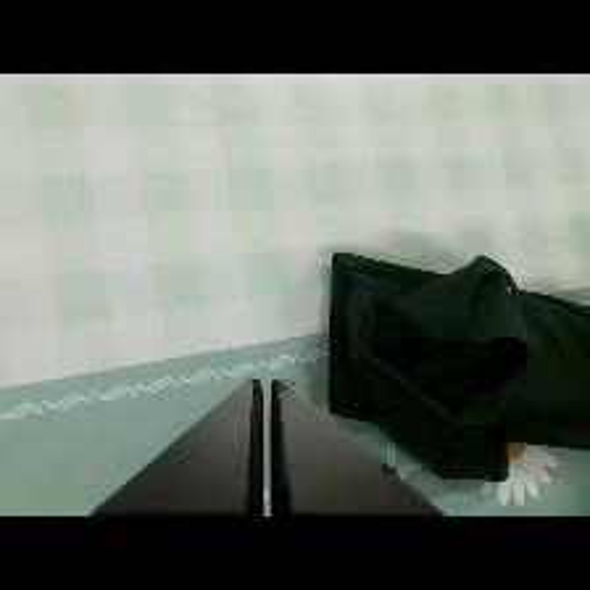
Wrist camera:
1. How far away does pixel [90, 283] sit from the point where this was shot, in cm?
roughly 48.9 cm
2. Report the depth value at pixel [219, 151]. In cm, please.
roughly 55.0 cm
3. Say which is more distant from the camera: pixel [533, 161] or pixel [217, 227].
pixel [533, 161]
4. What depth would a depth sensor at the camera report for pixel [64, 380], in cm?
roughly 47.0 cm
